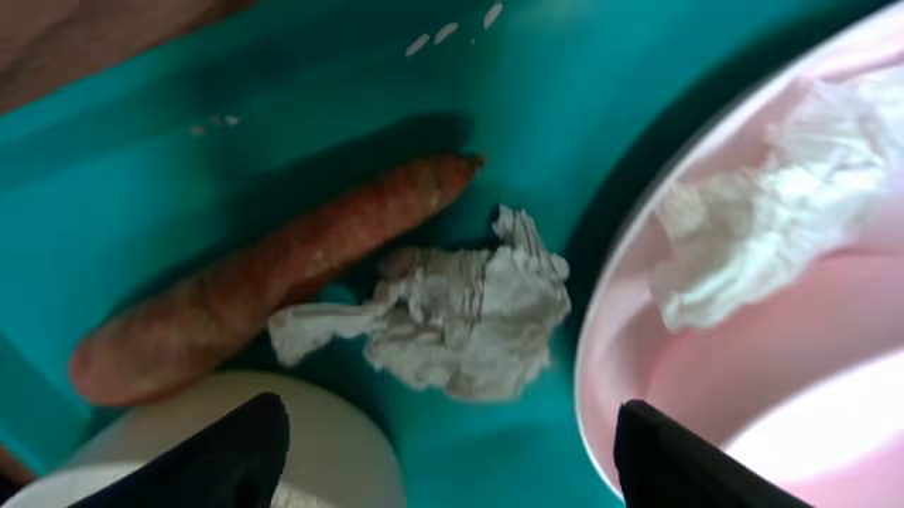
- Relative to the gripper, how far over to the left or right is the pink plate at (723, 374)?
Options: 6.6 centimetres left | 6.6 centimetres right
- 6.6 centimetres right
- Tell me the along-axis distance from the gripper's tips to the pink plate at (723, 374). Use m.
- 0.015 metres
